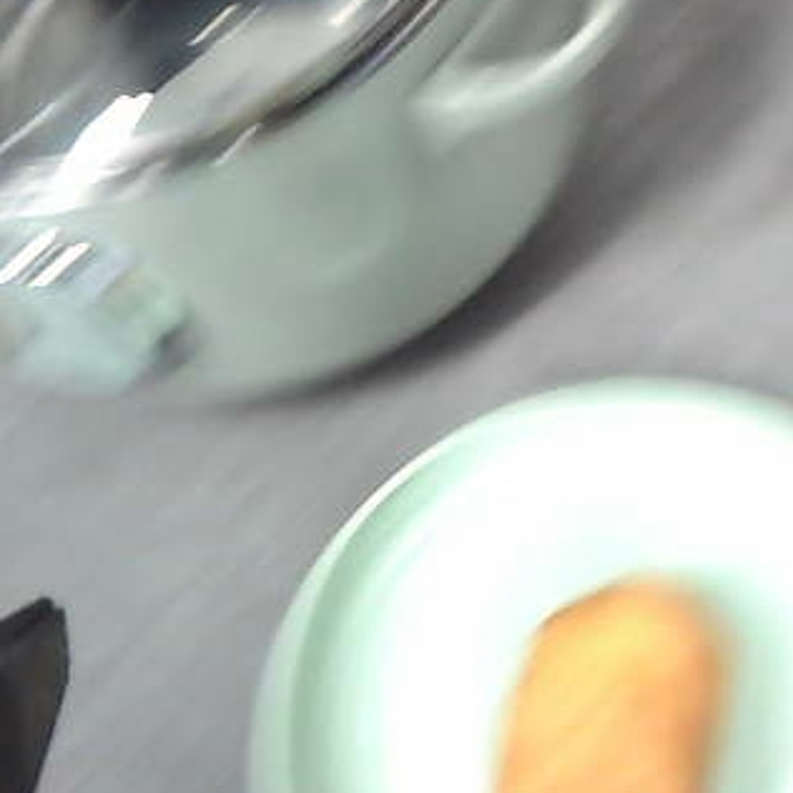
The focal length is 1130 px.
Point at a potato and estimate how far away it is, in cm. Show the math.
Location: (618, 708)
Edges: (508, 723), (704, 778)
Apparent size = √((704 − 508)² + (778 − 723)²) = 204 px
True size ≈ 5.0 cm
Depth = focal length × true size / apparent size = 1130 × 5.0 / 204 = 27.7 cm
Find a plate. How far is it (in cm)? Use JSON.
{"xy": [723, 490], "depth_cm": 34.1}
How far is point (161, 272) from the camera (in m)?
0.304
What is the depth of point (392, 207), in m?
0.316
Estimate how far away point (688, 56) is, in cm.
42.8
